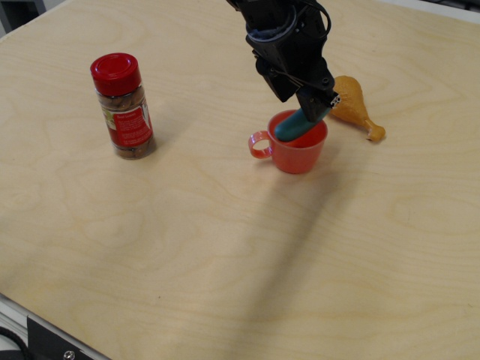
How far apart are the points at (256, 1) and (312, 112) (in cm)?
11.5
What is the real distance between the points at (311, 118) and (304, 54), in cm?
6.3
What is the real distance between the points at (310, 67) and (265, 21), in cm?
5.9
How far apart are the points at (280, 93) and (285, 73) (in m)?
0.066
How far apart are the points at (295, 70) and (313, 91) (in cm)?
2.2
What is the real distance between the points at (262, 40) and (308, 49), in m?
0.050
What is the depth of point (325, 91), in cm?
35.4
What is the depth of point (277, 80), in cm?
42.4
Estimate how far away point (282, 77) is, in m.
0.425
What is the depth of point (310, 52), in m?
0.371
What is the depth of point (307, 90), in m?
0.375
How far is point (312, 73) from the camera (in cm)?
36.2
